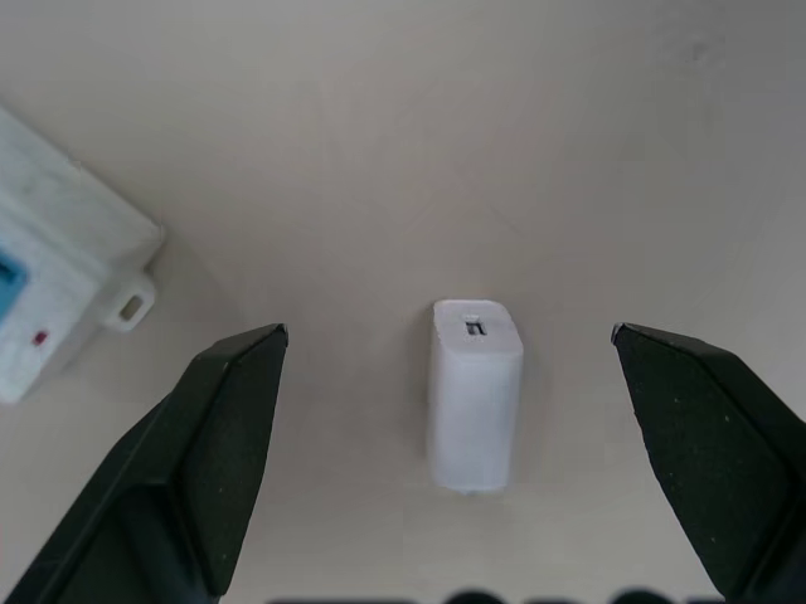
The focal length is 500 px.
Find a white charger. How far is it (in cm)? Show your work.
Pixel: (474, 409)
Endpoints: (469, 493), (480, 299)
Apparent size = sqrt((480 - 469)^2 + (493 - 299)^2) = 194 px
Actual size: about 4.7 cm
Depth = focal length * actual size / apparent size = 500 * 4.7 / 194 = 12.1 cm
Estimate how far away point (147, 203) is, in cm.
11.3
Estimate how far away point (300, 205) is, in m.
0.116
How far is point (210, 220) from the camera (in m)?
0.115
